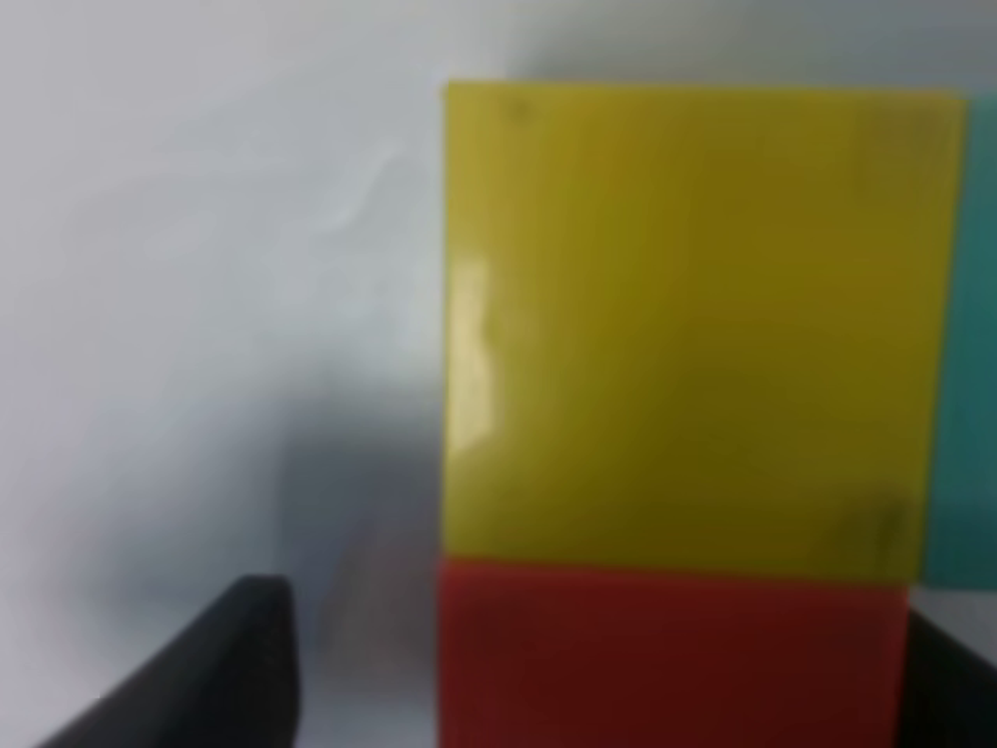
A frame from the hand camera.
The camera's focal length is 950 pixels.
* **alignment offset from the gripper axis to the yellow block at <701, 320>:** right 1.2 cm, then up 4.9 cm
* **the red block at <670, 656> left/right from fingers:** right 1.1 cm
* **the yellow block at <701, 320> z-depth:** 7.4 cm
